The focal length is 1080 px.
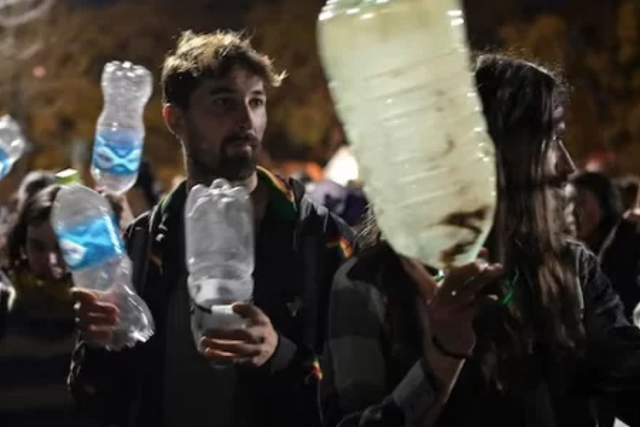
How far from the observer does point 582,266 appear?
2.82 meters

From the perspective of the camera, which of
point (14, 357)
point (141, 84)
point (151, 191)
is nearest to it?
point (14, 357)

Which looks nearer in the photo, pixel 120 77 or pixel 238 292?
pixel 238 292

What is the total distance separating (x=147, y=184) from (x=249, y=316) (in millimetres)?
4781

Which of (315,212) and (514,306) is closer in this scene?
(514,306)

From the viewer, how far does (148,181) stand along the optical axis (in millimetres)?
7532

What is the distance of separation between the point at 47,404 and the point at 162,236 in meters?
1.17

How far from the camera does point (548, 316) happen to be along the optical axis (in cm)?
259

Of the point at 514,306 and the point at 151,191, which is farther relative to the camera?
the point at 151,191

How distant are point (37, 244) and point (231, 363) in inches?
77.1

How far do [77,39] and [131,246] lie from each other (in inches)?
1344

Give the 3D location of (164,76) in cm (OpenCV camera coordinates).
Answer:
(-52, -46, 360)

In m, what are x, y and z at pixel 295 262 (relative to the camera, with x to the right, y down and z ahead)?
(-0.08, 0.15, 3.30)

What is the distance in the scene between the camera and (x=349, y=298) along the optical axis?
8.54ft

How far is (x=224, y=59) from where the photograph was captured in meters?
3.51

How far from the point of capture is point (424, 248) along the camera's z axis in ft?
8.04

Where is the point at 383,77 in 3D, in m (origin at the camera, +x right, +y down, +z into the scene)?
(0.14, -0.31, 2.52)

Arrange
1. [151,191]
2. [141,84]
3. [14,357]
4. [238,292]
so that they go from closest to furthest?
[238,292], [14,357], [141,84], [151,191]

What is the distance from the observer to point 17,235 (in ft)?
15.2

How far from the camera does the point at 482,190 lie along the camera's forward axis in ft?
7.93

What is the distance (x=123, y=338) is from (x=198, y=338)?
0.99 ft

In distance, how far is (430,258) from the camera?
2.44 meters

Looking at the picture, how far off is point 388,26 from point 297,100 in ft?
121
